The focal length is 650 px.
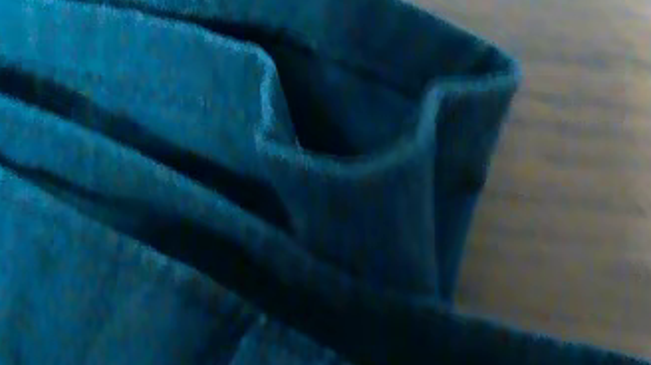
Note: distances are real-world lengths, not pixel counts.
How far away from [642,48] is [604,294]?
0.145 ft

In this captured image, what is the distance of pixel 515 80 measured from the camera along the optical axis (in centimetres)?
11.1

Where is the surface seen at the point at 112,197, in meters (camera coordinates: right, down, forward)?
(-0.035, 0.003, 0.108)

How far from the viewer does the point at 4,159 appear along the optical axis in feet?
0.365

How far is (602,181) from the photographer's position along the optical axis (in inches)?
4.28

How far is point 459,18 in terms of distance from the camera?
116mm

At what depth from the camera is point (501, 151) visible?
111 mm

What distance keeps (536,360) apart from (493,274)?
0.056ft

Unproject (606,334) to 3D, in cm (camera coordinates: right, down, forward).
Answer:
(4.8, 2.6, 10.5)

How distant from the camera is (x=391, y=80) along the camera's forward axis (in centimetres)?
10.7

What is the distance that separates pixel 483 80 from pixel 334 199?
32 mm

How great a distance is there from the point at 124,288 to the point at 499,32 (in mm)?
77

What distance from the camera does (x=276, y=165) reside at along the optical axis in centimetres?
10.1

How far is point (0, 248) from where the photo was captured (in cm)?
10.9

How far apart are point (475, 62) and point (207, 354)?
64 millimetres

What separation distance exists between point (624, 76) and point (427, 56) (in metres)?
0.036

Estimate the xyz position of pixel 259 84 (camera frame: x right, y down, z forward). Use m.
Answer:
(-0.010, -0.016, 0.106)

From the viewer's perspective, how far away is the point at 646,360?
103 millimetres
